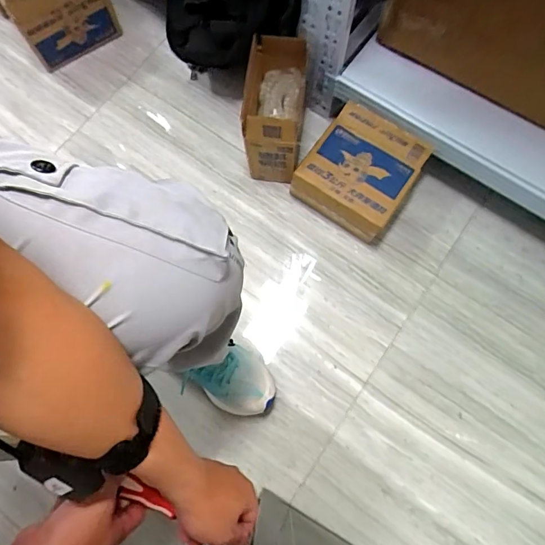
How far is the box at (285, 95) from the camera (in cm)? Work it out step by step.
Edge pixels: (280, 36), (265, 181)
Actual span ≈ 28.6 cm
Span in the image = sqrt((280 - 265)^2 + (181 - 36)^2) = 146 px
Focal length ≈ 450 px
Depth = focal length * actual span / span in the image = 450 * 28.6 / 146 = 88.2 cm
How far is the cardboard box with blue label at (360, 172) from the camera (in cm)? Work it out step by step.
Edge pixels: (389, 121), (327, 218)
Actual span ≈ 22.6 cm
Span in the image = sqrt((389 - 327)^2 + (218 - 121)^2) = 115 px
Depth = focal length * actual span / span in the image = 450 * 22.6 / 115 = 88.4 cm
